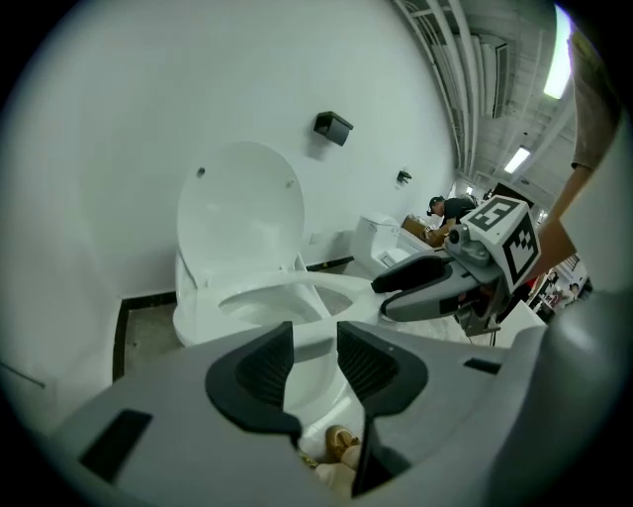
How much distance separates the camera from the black box at (334, 128)? Answer in metres. Just the number.
=> 0.603
How far does the camera sit from pixel (314, 252)? Answer in metres. Just the number.
=> 1.188
Please estimate how far the black box at (334, 128) lies from pixel (314, 252). Answer in metres. Just the number.
=> 0.847
Range to pixel (279, 135)? Answer in metres. Just the number.
=> 0.577
How far is pixel (210, 253) from me, looking through this camera? Answer in metres. Just the number.
=> 0.366
